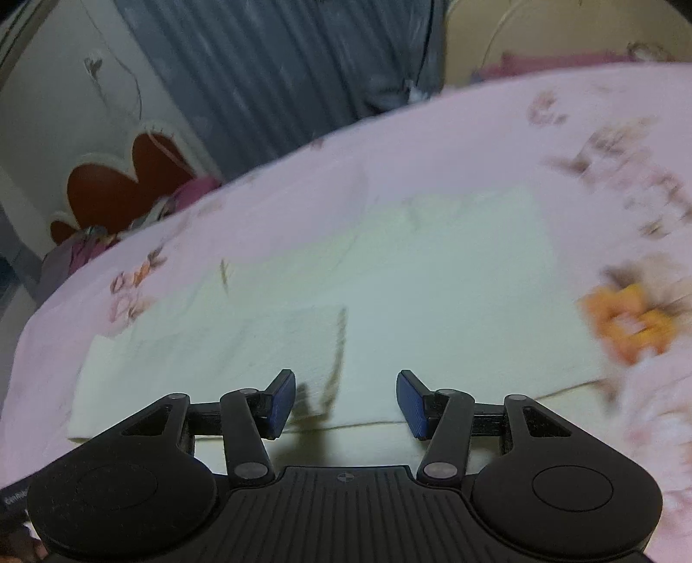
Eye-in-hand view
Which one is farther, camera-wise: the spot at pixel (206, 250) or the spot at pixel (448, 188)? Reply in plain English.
The spot at pixel (206, 250) is further.

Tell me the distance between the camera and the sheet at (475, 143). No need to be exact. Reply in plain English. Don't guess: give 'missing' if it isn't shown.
The depth is 29 cm.

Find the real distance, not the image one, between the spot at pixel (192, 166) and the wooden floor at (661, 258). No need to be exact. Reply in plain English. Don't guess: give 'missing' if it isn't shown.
missing

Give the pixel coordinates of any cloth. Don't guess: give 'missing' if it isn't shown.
(432, 282)

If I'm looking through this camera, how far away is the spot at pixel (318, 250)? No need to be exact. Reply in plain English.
Roughly 27 cm from the viewpoint.

